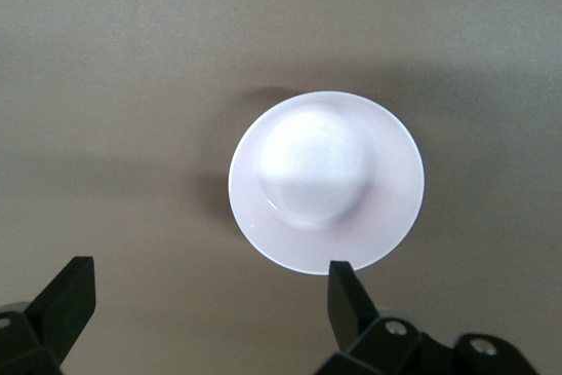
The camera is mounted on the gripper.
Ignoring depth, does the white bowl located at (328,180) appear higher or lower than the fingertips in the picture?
Higher
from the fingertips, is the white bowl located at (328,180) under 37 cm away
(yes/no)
Yes
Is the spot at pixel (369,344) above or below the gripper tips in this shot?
Below
